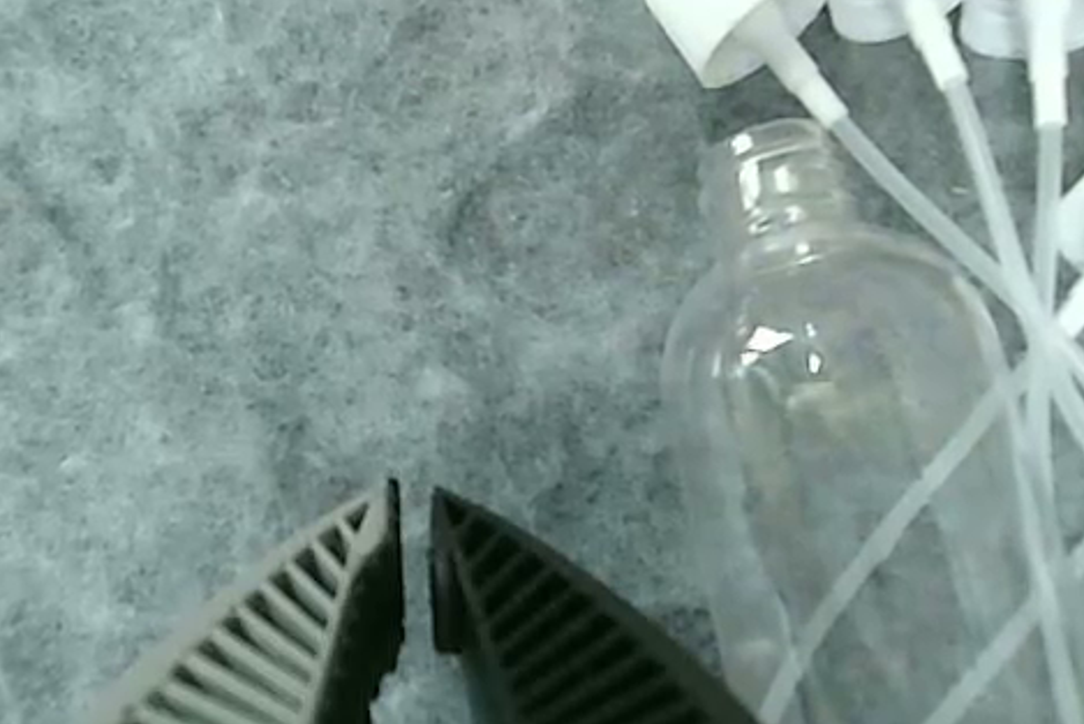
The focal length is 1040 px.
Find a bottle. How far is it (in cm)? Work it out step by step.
Pixel: (833, 350)
Edge pixels: (715, 616), (1027, 517)
Size in the image = √((1027 - 715)² + (616 - 517)²) = 327 px
True size ≈ 4.4 cm
Distance = focal length · true size / size in the image = 1040 · 4.4 / 327 = 14.0 cm
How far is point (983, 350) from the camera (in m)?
0.148
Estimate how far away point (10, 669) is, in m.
0.158
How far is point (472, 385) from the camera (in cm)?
16.0
